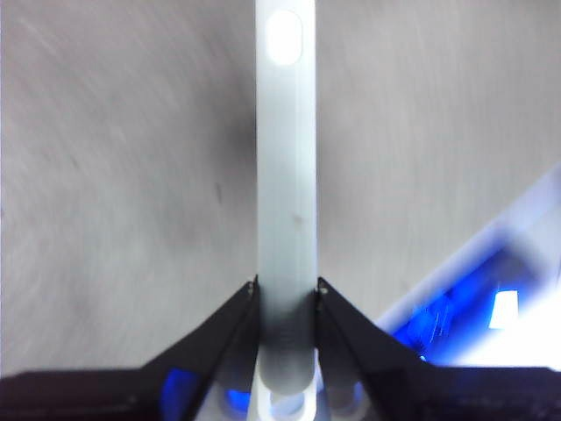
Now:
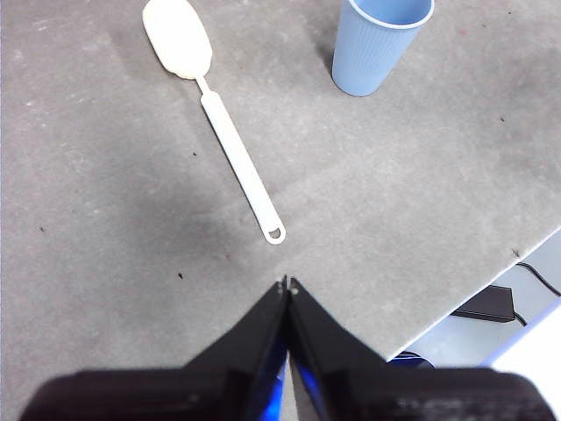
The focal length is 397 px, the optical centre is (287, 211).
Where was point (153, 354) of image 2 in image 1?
[209, 278]
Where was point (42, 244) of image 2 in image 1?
[83, 180]
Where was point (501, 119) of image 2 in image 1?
out of view
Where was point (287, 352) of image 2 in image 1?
on the gripper
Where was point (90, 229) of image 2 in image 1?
[125, 158]
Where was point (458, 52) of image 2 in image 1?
out of view
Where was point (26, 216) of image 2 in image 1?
[62, 153]
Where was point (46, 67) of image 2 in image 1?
out of view
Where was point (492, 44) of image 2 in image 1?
out of view
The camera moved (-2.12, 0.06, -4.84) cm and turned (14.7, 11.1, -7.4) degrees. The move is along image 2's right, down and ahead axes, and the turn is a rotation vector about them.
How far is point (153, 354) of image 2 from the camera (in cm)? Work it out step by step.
Match in image 1: (209, 278)
Lens distortion: small
With the camera's turn undone = (209, 278) rotated by (-14.7, -11.1, 7.4) degrees = (98, 380)
Disparity in x = 98 − 153 = -55 px
Pixels from centre = 98 − 287 = -189 px
Depth = (focal length × move right − pixels from centre × move ahead) ÷ disparity = (397 × (-2.12) − (-189) × (-4.84)) ÷ (-55) = (-841.64 − 914.76) ÷ (-55) = -1756.4 ÷ (-55) = 31.9 cm
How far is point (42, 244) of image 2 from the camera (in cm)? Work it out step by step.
Match in image 1: (83, 180)
Lens distortion: small
With the camera's turn undone = (83, 180) rotated by (-14.7, -11.1, 7.4) degrees = (-28, 250)
Disparity in x = -28 − 42 = -70 px
Pixels from centre = -28 − 287 = -315 px
Depth = (focal length × move right − pixels from centre × move ahead) ÷ disparity = (397 × (-2.12) − (-315) × (-4.84)) ÷ (-70) = (-841.64 − 1524.6) ÷ (-70) = -2366.24 ÷ (-70) = 33.8 cm
